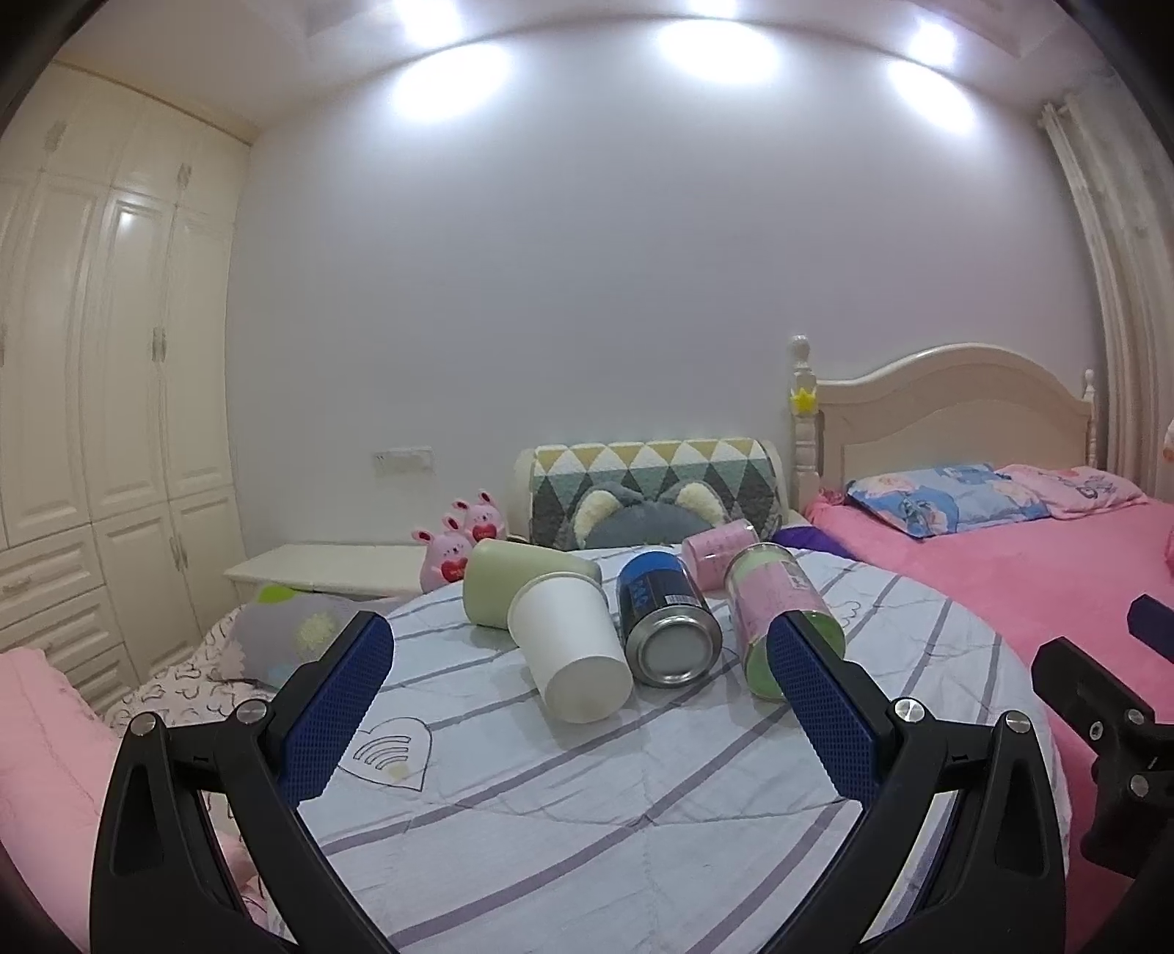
<question>After exchanging the positions of the patterned bolster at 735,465 and the small pink cup at 706,555, would the camera see the small pink cup at 706,555 as the more distant of the two? Answer in JSON.</question>
<answer>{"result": "yes"}</answer>
<question>To get the white paper cup at 560,621 sharp after focusing on the patterned bolster, would the focus have to move closer in? Answer in JSON.</question>
<answer>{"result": "yes"}</answer>
<question>Viewing this photo on a small screen that starts at the top and scrolls down, which of the white paper cup at 560,621 or the patterned bolster comes into view first? Answer in JSON.</question>
<answer>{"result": "the patterned bolster"}</answer>
